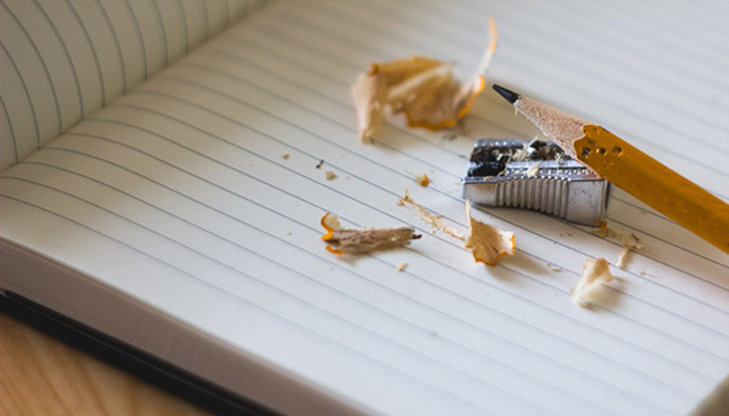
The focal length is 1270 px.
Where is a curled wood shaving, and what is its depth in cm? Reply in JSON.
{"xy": [418, 92], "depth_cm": 23.7}
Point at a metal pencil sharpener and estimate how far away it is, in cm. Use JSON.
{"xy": [535, 180], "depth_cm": 20.8}
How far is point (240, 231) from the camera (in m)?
0.20
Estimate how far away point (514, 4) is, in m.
0.26
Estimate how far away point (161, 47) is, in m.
0.23
